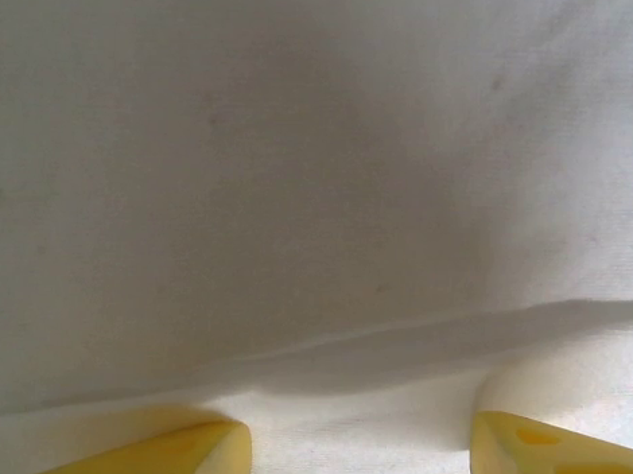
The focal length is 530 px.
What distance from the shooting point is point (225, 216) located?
7.1 centimetres

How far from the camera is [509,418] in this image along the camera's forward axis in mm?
83

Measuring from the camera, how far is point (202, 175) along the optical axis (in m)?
0.068

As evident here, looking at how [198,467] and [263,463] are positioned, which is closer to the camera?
[198,467]

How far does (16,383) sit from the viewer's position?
8.1 centimetres

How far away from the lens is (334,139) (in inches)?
2.64

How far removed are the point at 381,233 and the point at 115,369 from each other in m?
0.046

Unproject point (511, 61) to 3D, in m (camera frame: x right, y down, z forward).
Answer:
(0.024, -0.022, 0.064)

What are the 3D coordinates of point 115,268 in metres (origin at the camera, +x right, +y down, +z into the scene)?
(-0.027, 0.004, 0.073)

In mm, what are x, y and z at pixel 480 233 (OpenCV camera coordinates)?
(24, -1, 77)

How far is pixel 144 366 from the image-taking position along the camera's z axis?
8.2 centimetres

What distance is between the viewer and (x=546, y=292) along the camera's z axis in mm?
85

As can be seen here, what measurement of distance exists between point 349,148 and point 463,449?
7.0cm

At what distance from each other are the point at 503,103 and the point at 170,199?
4.5 centimetres

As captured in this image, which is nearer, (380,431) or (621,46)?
(621,46)

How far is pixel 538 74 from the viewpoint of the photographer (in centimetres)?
6.6

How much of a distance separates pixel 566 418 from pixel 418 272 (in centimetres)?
5.3

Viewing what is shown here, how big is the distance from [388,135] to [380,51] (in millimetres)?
11

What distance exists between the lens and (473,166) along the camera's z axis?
0.071m

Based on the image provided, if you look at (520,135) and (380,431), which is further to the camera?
(380,431)
